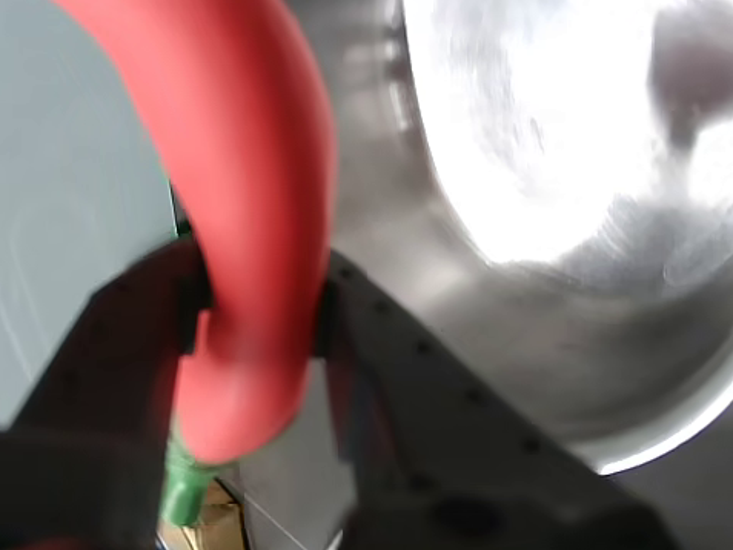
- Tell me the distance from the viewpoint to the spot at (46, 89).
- 377 millimetres
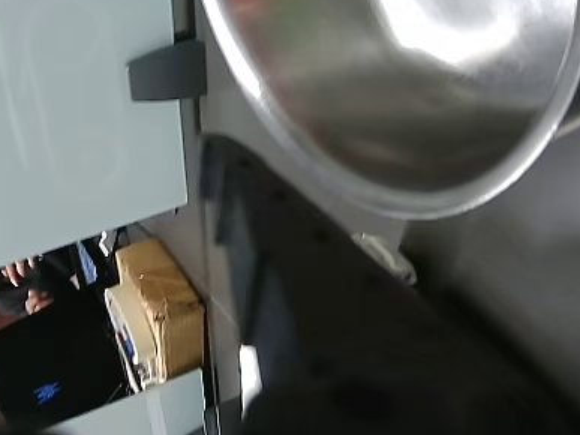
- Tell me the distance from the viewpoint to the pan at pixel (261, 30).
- 299 millimetres
